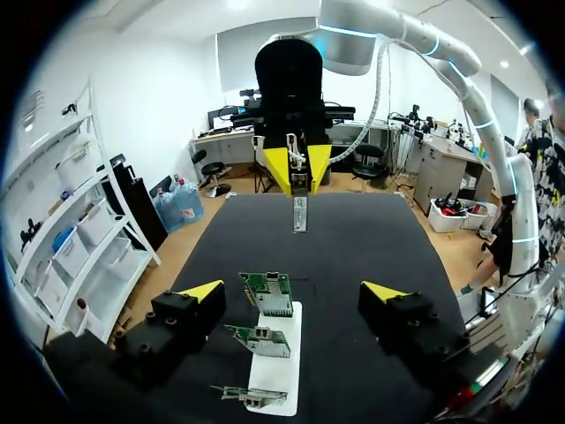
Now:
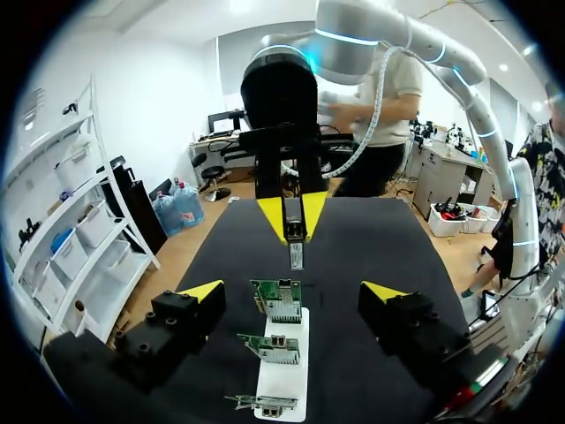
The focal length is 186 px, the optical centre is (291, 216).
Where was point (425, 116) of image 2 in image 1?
[425, 111]
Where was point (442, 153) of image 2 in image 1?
[442, 148]
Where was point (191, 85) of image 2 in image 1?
[190, 82]
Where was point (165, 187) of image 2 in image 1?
[165, 184]
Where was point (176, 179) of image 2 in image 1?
[176, 176]
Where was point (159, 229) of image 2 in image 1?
[159, 225]
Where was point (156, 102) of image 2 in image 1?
[155, 100]
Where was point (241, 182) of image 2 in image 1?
[241, 178]
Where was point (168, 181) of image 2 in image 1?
[168, 178]
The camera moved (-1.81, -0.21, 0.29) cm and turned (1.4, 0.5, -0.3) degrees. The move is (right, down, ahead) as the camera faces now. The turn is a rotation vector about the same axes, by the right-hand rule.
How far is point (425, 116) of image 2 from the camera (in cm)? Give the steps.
Match in image 1: (425, 111)
Lens distortion: too large to triangulate
Depth by eye ~ 211.7 cm
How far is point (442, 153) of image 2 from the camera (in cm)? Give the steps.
Match in image 1: (442, 148)
Lens distortion: too large to triangulate
Depth by eye ~ 133.1 cm
